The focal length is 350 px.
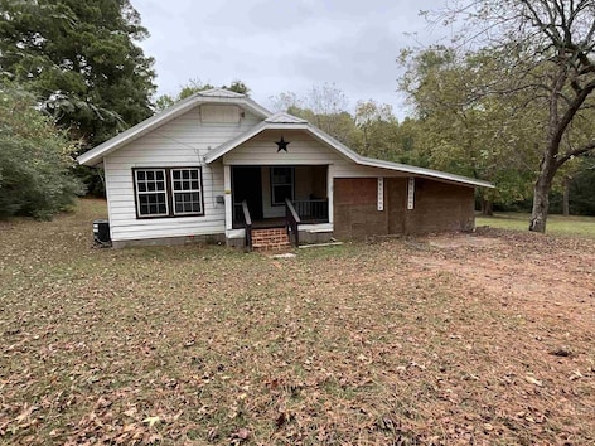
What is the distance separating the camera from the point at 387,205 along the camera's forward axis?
42.2ft

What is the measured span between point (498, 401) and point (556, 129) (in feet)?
45.9

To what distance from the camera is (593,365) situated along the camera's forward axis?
12.7ft

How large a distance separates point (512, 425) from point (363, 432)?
1239 millimetres

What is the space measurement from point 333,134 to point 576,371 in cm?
2870

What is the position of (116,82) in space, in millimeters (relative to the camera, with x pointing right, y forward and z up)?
(-14038, 27080, 10918)

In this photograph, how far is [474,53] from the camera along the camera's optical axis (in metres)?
13.4

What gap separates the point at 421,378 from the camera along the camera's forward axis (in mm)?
3636

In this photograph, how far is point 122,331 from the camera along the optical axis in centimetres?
484

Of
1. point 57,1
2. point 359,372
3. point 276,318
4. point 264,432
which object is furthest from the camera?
point 57,1

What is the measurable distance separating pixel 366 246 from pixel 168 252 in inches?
237

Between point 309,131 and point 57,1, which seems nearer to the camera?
point 309,131

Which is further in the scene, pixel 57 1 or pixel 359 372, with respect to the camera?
pixel 57 1

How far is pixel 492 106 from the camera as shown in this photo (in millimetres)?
15936

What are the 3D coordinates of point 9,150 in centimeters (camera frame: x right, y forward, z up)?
(-1172, 1418, 296)

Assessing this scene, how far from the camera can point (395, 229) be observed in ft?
42.9

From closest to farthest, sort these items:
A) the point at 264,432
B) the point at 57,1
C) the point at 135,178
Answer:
1. the point at 264,432
2. the point at 135,178
3. the point at 57,1

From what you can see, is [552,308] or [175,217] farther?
[175,217]

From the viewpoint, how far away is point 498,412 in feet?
10.1

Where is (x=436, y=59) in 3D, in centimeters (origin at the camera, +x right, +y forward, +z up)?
(881, 2226, 1035)

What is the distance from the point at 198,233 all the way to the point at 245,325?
6.90m

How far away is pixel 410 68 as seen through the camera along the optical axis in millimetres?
24280

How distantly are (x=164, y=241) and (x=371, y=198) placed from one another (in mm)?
7138
